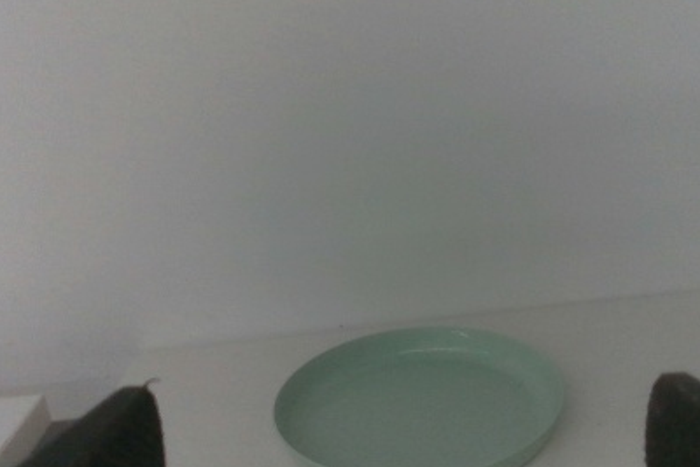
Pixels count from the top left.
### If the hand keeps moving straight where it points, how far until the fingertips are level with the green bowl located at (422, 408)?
35.6 centimetres

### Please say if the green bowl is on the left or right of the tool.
right

